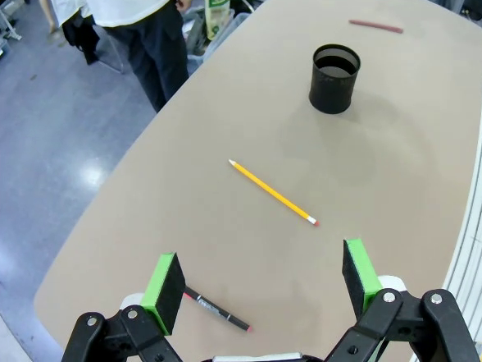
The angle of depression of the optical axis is 65 deg.
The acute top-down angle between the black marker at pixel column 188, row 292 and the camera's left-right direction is 31 deg.
